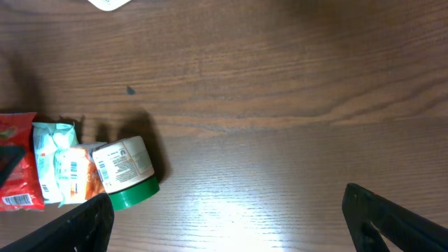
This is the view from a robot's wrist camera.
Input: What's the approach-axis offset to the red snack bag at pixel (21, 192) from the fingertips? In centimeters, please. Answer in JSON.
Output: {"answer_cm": 20.0}
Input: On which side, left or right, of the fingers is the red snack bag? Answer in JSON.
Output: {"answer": "left"}
